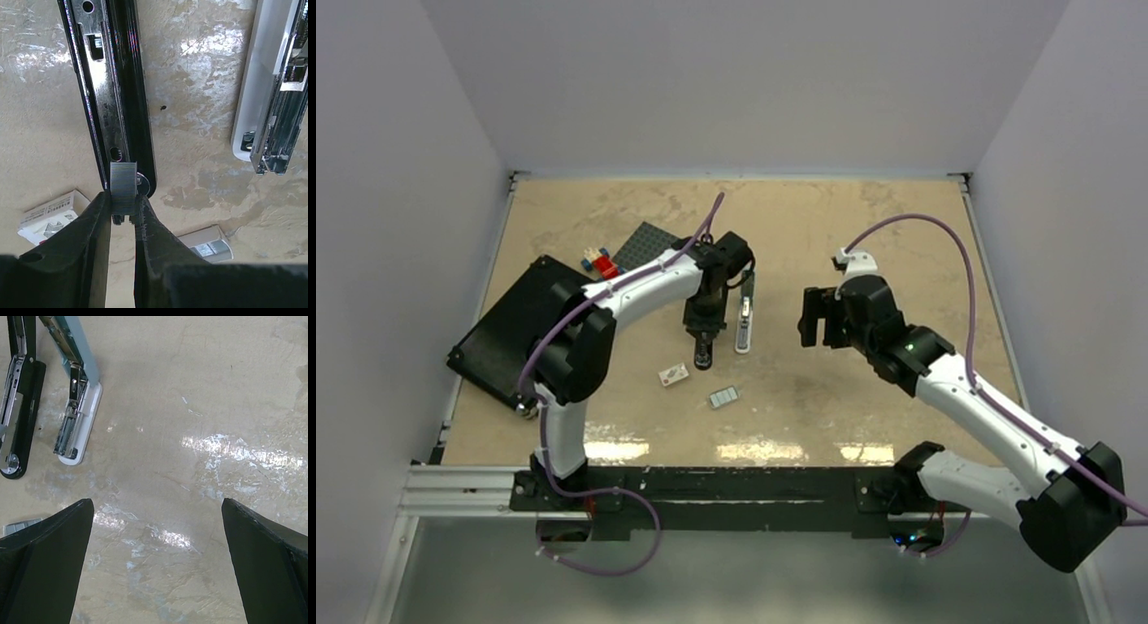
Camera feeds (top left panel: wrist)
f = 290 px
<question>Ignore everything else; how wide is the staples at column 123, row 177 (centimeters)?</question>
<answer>Close to 1.3 cm.</answer>
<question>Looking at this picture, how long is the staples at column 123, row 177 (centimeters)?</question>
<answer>Approximately 2.7 cm.</answer>
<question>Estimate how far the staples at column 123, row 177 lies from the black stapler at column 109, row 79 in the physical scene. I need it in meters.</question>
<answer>I get 0.046 m.</answer>
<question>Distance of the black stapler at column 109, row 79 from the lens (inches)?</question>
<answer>I'd say 4.9 in.</answer>
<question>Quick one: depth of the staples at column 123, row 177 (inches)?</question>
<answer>Approximately 5.5 in.</answer>
